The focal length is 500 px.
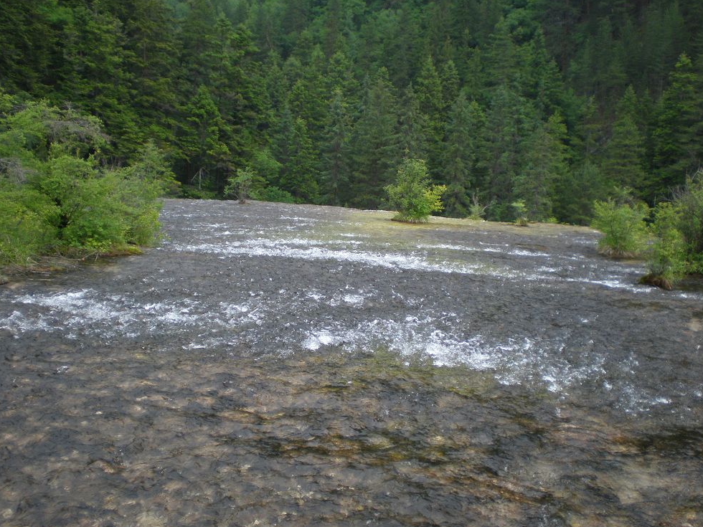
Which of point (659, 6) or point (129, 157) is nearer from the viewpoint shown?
point (129, 157)

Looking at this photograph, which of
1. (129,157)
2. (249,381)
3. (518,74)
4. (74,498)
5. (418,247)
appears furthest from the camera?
(518,74)

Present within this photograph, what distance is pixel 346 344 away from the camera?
774 centimetres

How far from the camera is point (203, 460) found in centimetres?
443

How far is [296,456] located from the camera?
4619mm

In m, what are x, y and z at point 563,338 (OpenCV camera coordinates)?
(3.61, 1.27, 8.46)

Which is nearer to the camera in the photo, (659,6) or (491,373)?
(491,373)

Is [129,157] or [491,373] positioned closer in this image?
[491,373]

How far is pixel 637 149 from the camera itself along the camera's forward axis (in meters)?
48.5

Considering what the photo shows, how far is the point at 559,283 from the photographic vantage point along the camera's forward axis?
40.5 ft

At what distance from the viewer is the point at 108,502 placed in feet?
12.5

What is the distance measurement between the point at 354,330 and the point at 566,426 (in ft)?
12.2

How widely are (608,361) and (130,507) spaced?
672cm

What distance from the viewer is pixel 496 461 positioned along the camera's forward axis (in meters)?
4.73

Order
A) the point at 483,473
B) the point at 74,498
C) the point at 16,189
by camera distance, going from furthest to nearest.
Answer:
the point at 16,189 → the point at 483,473 → the point at 74,498

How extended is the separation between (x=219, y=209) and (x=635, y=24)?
7971cm

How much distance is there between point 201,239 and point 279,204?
15.7m

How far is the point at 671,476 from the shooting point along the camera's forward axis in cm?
460

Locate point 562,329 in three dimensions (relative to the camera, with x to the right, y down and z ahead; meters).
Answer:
(3.77, 1.18, 8.90)

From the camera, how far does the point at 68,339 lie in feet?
22.9

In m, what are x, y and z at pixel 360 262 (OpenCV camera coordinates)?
(0.25, -0.02, 13.60)

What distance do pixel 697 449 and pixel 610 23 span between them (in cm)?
8788

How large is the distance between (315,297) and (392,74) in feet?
232
